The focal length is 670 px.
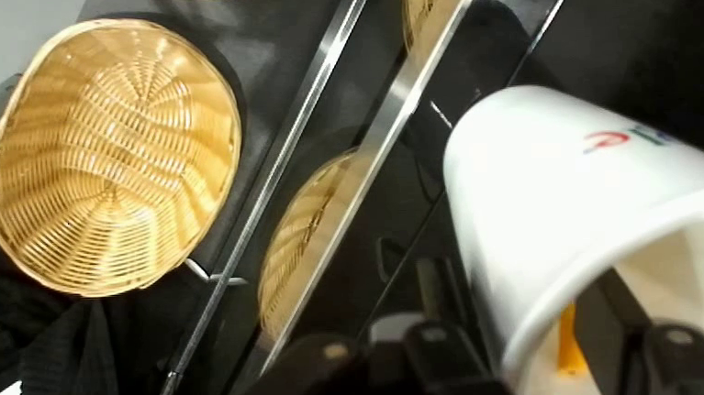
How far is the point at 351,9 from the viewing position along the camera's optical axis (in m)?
0.47

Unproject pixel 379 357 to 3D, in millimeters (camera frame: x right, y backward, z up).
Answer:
(5, -125, -30)

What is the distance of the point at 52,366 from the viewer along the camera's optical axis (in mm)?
557

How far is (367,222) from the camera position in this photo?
26.0 centimetres

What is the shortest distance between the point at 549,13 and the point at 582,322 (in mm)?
112

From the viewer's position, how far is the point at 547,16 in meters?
0.23

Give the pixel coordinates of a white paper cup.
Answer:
(547, 173)

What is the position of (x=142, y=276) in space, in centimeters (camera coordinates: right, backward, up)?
(-16.9, -55.8, -6.5)

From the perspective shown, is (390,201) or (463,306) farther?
(390,201)

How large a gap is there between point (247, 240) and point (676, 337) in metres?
0.44

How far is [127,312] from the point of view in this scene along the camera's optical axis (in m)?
0.58

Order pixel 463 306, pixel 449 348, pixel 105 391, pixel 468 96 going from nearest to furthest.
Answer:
pixel 449 348, pixel 463 306, pixel 468 96, pixel 105 391

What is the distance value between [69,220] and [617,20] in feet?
1.57

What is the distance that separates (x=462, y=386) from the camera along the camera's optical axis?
3.96 inches

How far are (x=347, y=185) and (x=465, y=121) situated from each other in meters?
0.06

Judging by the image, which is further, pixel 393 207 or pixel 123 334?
pixel 123 334

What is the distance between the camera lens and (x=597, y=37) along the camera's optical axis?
23.0 centimetres

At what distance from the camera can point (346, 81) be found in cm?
50.2
